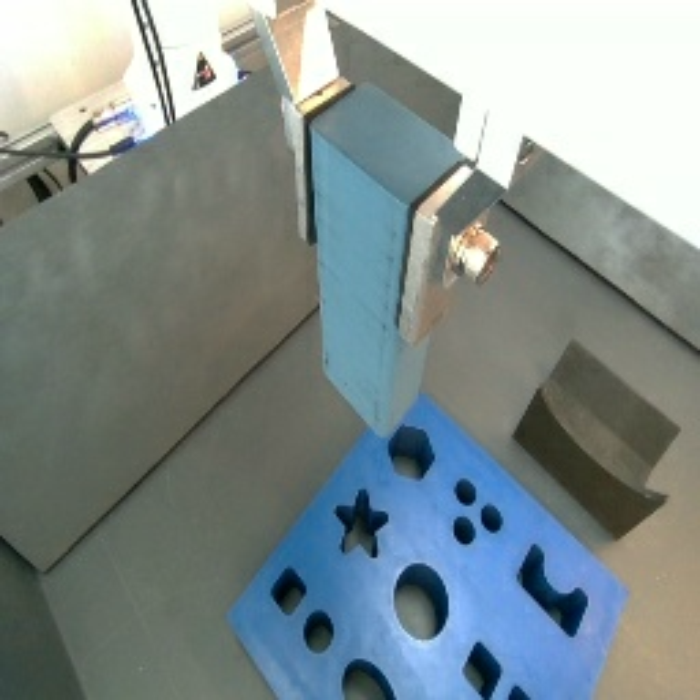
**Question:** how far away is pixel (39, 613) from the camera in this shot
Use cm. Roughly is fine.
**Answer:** 36 cm

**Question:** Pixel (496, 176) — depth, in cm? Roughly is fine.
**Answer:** 10 cm

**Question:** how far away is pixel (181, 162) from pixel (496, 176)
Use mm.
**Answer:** 398 mm

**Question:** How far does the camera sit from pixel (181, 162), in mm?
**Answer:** 427 mm

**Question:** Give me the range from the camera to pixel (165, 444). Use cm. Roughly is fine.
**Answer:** 43 cm

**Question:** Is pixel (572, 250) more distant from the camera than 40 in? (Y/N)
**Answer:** N

